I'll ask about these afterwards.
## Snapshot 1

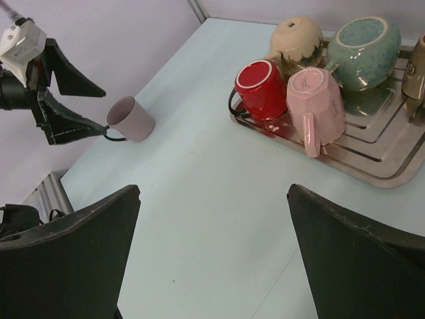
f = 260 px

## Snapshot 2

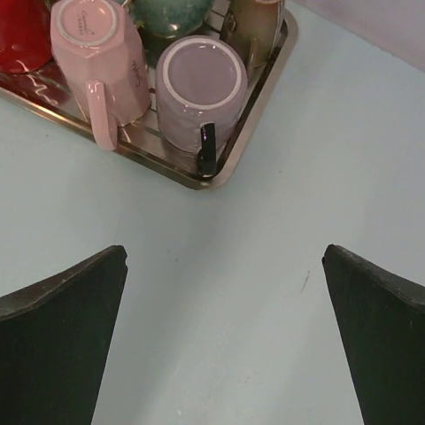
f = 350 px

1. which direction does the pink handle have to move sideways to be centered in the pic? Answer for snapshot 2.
Right.
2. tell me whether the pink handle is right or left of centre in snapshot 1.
Right.
